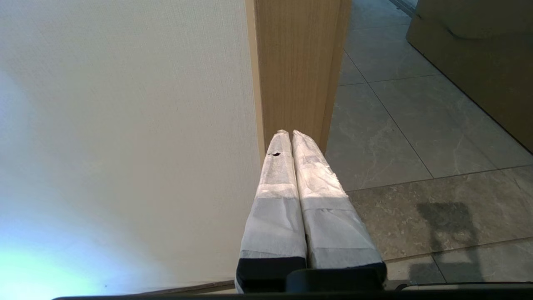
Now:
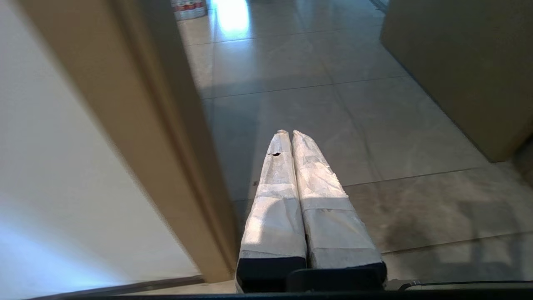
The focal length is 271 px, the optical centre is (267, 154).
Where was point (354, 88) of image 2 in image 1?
[389, 87]
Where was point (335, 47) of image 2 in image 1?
[362, 46]
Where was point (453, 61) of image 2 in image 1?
[495, 59]
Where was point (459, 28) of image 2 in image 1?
[503, 26]
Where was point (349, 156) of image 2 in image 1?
[395, 154]
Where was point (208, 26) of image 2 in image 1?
hidden
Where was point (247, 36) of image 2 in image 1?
hidden
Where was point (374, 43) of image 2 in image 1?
[401, 42]
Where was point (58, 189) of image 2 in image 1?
[181, 186]
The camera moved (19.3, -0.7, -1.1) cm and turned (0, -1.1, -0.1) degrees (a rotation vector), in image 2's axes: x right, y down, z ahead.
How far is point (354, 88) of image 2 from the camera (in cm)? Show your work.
Match in image 1: (389, 87)
Lens distortion: small
With the camera's turn undone = (389, 87) rotated by (0, 1.1, 0.1) degrees = (395, 87)
Parallax in x = 395 − 354 = 41 px
Pixels from centre = 395 − 267 = 128 px
Depth = (focal length × move right − pixels from centre × move ahead) / parallax = (271 × 19.3 − 128 × (-1.1)) / 41 = (5230.3 − (-140.8)) / 41 = 5371.1 / 41 = 131.0 cm
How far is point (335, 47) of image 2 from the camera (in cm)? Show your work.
Match in image 1: (362, 46)
Lens distortion: small
With the camera's turn undone = (362, 46) rotated by (0, 1.1, 0.1) degrees = (368, 45)
Parallax in x = 368 − 335 = 33 px
Pixels from centre = 368 − 267 = 101 px
Depth = (focal length × move right − pixels from centre × move ahead) / parallax = (271 × 19.3 − 101 × (-1.1)) / 33 = (5230.3 − (-111.1)) / 33 = 5341.4 / 33 = 161.9 cm
